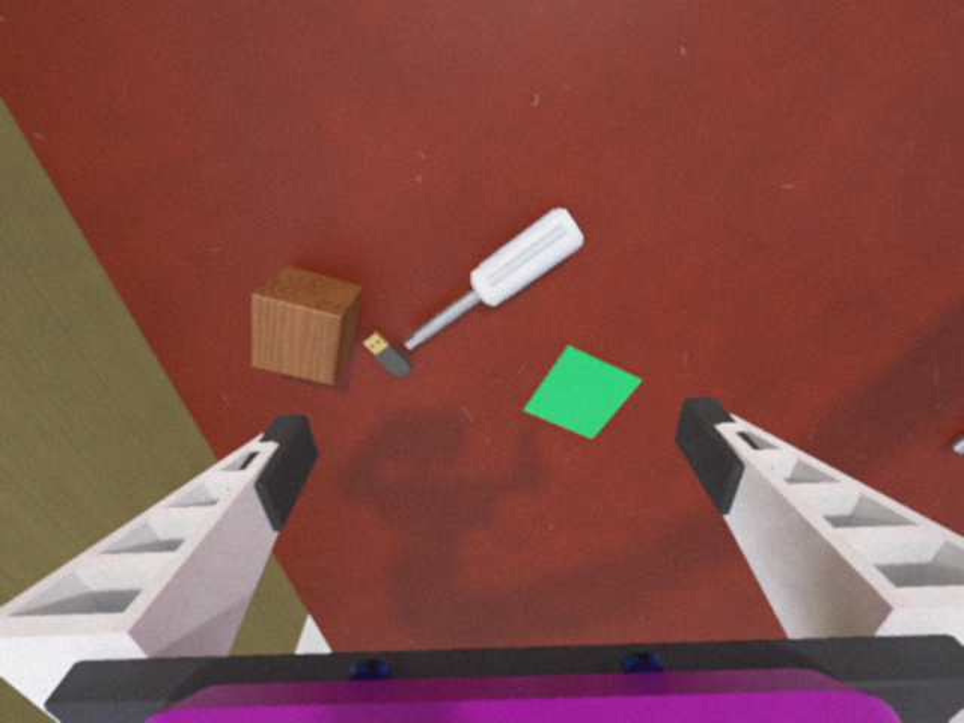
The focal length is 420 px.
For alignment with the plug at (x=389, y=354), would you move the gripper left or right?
Left, no doubt.
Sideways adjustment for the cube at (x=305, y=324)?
That's 10.0 cm to the left.
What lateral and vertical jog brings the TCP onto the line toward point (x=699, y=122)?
Go 11.1 cm to the right and 7.3 cm up.
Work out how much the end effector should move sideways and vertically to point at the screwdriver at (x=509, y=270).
1.3 cm to the right and 0.1 cm up in the gripper's frame.
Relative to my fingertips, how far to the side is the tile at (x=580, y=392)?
6.9 cm to the right, approximately.
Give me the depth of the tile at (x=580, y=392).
30.5 cm, roughly.
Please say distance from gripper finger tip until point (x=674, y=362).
The gap is 22.4 cm.
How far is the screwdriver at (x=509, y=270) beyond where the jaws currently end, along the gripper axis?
Roughly 13.8 cm.
